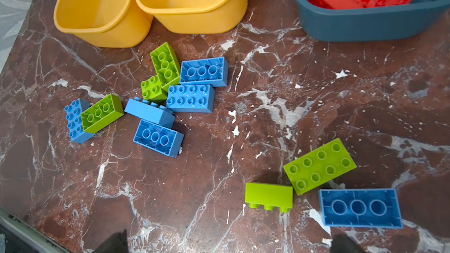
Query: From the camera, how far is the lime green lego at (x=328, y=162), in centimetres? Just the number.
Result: 21.3
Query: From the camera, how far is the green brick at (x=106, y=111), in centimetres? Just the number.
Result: 32.2
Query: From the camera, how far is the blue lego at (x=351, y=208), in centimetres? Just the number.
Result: 19.7
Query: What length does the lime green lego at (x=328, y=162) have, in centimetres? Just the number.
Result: 6.3
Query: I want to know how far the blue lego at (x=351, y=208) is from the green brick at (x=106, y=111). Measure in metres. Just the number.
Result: 0.344
